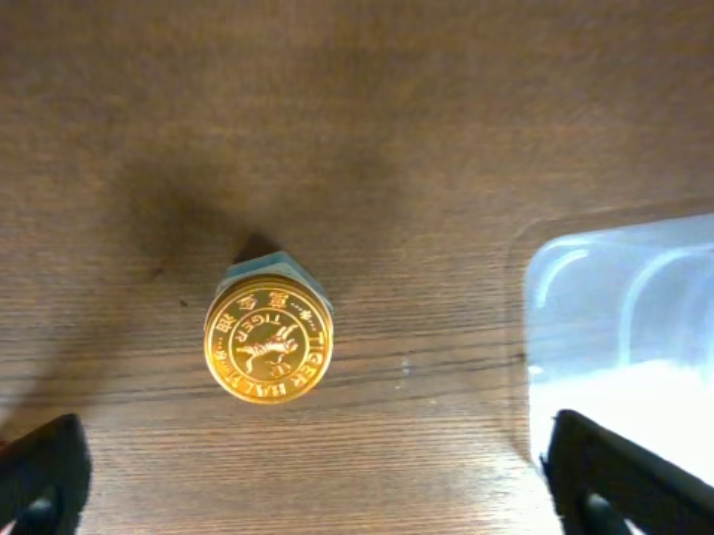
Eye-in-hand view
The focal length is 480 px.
The depth of point (191, 485) is 20.5 centimeters.
The actual distance between point (615, 143) and point (204, 28) is close to 17.3 centimeters.
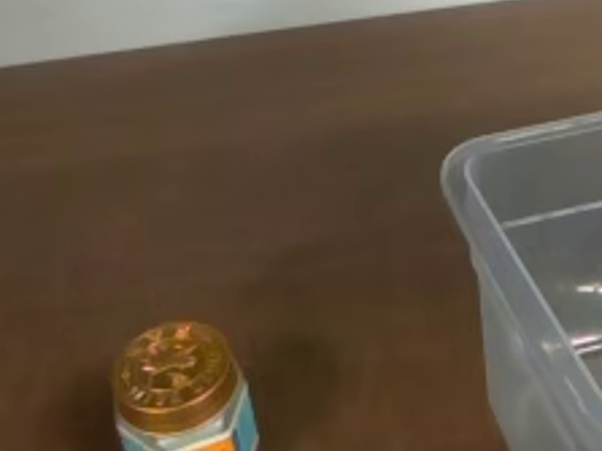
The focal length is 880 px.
The depth of point (33, 66) is 62.2 centimeters.
The actual distance between point (33, 66) and point (249, 139) is close to 21.4 centimeters.
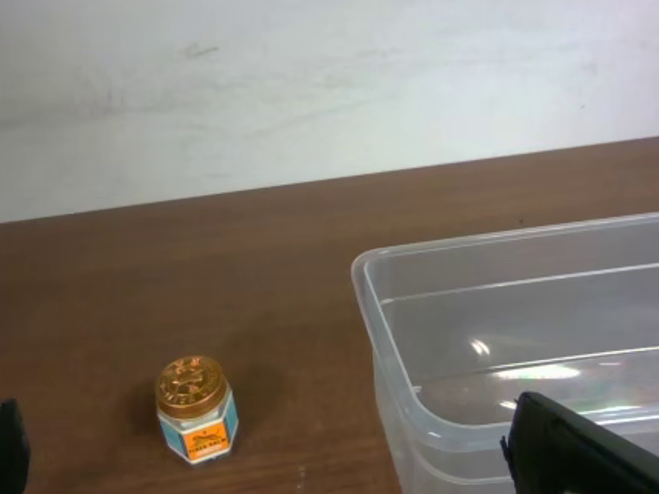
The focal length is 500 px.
The depth of point (538, 28) is 59.2 centimeters.
The actual distance between point (8, 490) and point (505, 307) is close to 29.9 centimeters.
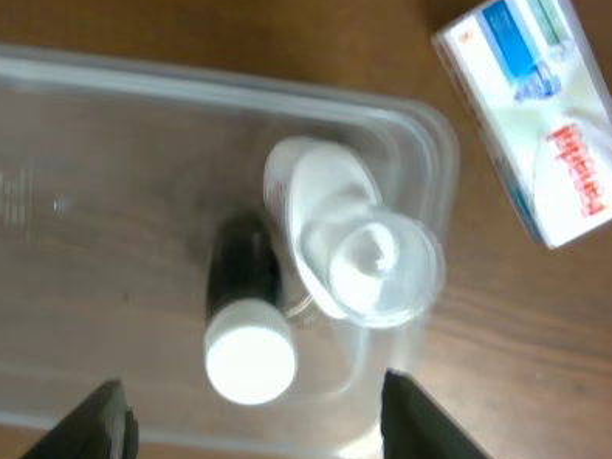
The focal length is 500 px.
The depth of point (372, 202) is 16.8 centimeters.
The actual distance between point (138, 165) and point (161, 422) is close to 15.4 centimeters.
